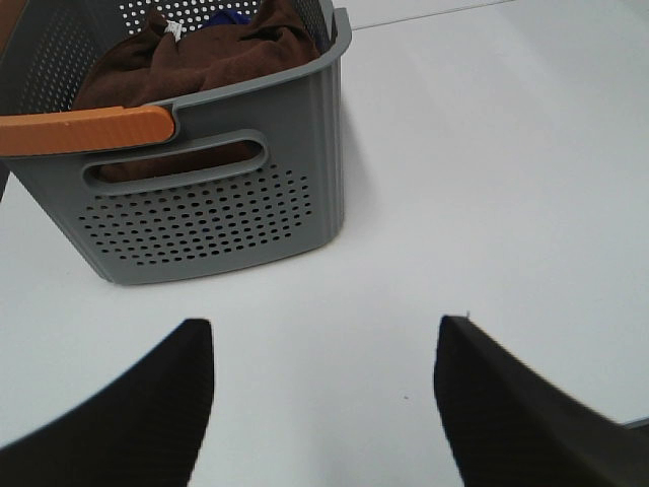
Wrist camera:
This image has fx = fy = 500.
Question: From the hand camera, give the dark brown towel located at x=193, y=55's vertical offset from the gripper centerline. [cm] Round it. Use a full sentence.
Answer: The TCP, moving up or down in the tool frame to center on the dark brown towel, needs to go 5 cm up.

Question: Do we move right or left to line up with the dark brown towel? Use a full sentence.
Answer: To line up with the dark brown towel, the gripper must shift left.

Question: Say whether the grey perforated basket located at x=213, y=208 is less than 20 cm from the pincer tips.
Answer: no

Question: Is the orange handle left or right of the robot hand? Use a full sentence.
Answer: With respect to the fingers, the orange handle is located on the left.

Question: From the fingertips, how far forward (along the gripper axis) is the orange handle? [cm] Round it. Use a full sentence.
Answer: Along where the gripper points, the separation between its tips and the orange handle is 20 cm.

